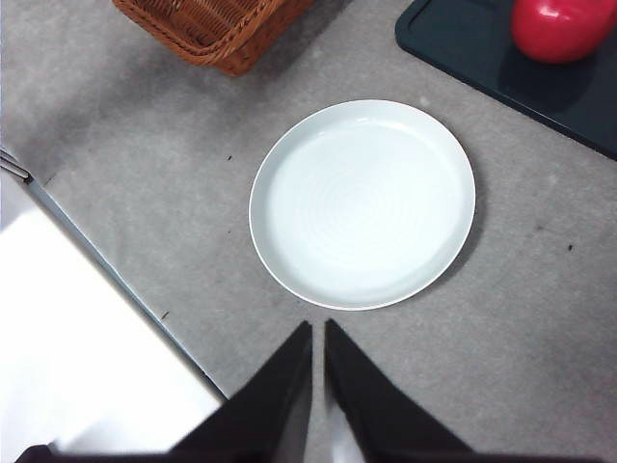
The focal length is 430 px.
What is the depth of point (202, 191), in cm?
42.0
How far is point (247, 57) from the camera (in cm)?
43.6
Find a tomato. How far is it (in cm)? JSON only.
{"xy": [561, 25], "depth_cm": 31.7}
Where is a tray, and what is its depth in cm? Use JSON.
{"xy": [482, 49], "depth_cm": 38.6}
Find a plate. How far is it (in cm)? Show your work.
Position in the image: (363, 203)
Opposite edges: (260, 256), (465, 153)
Apparent size = √((465 - 260)² + (256 - 153)²) = 229 px
Real size ≈ 18.6 cm
Depth = focal length × real size / apparent size = 430 × 18.6 / 229 = 34.9 cm
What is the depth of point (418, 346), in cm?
32.2
